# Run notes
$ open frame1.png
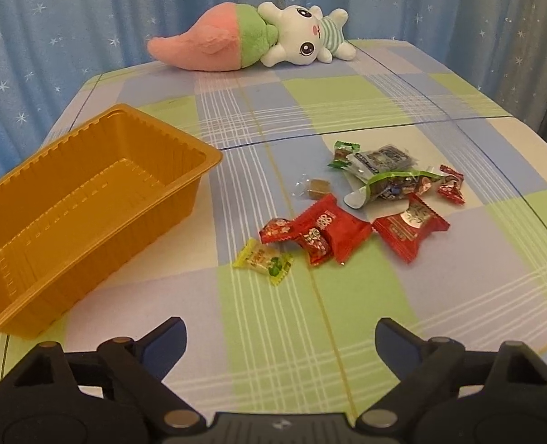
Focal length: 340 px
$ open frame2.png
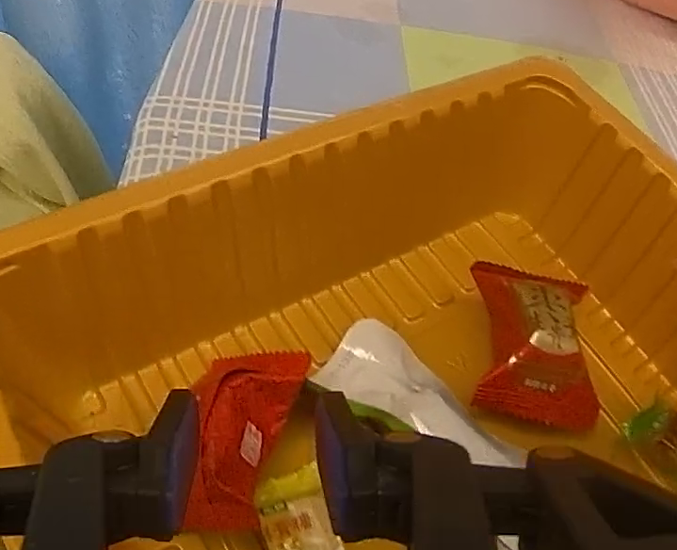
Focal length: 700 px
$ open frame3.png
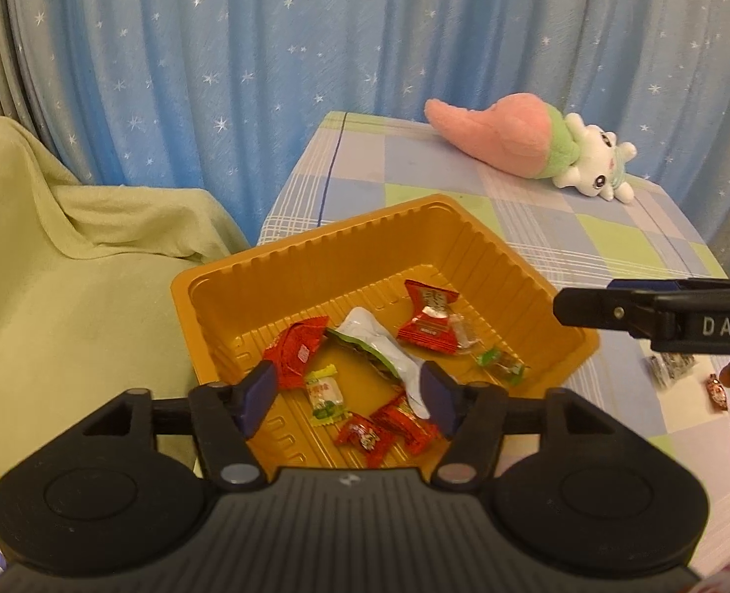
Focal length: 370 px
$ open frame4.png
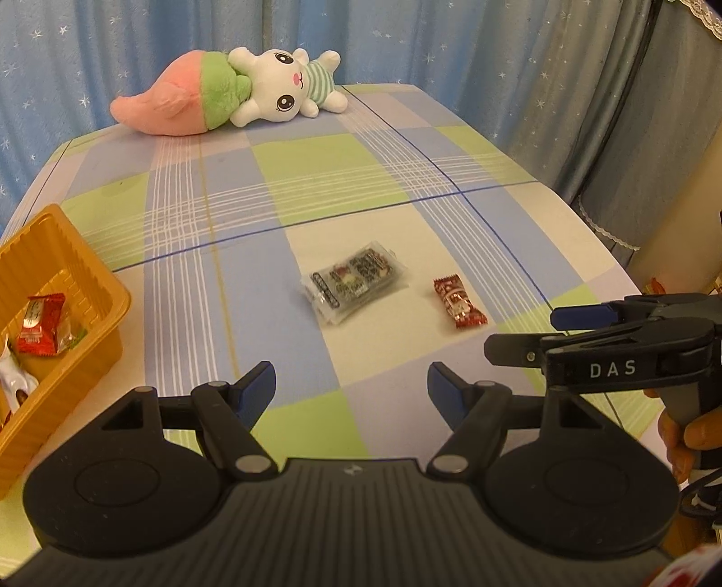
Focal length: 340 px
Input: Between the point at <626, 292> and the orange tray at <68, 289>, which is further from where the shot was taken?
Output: For the orange tray at <68, 289> versus the point at <626, 292>, the deeper object is the point at <626, 292>.
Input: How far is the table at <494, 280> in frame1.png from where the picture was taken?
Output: Looking through the camera, the table at <494, 280> in frame1.png is about 26.4 cm away.
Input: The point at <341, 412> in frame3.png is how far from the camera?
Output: Along the camera's viewing axis, the point at <341, 412> in frame3.png is 26.0 cm out.
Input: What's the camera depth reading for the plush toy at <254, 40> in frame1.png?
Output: Along the camera's viewing axis, the plush toy at <254, 40> in frame1.png is 52.6 cm out.
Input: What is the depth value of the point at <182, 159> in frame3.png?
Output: The point at <182, 159> in frame3.png sits 82.9 cm from the camera.
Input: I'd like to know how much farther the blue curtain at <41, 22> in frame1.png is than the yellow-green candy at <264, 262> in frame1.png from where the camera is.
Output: The front-to-back separation from the yellow-green candy at <264, 262> in frame1.png back to the blue curtain at <41, 22> in frame1.png is 28.6 cm.
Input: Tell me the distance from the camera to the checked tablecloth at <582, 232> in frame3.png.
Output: The distance between the lens and the checked tablecloth at <582, 232> in frame3.png is 45.9 cm.
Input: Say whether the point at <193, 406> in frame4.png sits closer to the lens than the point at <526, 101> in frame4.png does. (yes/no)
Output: Yes
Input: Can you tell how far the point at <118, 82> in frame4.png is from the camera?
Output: Judging by eye, the point at <118, 82> in frame4.png is 47.0 cm from the camera.
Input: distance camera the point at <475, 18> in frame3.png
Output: The range from the camera to the point at <475, 18> in frame3.png is 56.7 cm.
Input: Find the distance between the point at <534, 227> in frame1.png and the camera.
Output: The z-distance from the camera to the point at <534, 227> in frame1.png is 30.5 cm.
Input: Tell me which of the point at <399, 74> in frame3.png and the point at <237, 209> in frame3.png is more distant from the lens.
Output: Of the point at <399, 74> in frame3.png and the point at <237, 209> in frame3.png, the one with the larger depth is the point at <237, 209> in frame3.png.
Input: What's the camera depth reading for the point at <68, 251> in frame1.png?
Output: The camera sees the point at <68, 251> in frame1.png at a depth of 30.9 cm.
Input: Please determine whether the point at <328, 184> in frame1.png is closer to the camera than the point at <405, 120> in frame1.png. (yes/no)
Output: Yes
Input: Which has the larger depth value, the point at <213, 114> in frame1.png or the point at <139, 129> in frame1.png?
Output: From the camera's viewpoint, the farther of the point at <213, 114> in frame1.png and the point at <139, 129> in frame1.png is the point at <213, 114> in frame1.png.
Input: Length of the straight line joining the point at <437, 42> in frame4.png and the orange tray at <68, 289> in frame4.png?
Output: The segment joining the point at <437, 42> in frame4.png and the orange tray at <68, 289> in frame4.png has a length of 92.4 cm.
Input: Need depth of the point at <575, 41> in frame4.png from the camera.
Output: The point at <575, 41> in frame4.png appears at a camera distance of 71.8 cm.
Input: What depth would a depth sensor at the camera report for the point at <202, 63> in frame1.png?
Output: The point at <202, 63> in frame1.png has a depth from the camera of 56.5 cm.
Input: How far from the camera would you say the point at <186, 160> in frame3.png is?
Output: The point at <186, 160> in frame3.png lies at roughly 82.9 cm from the camera.
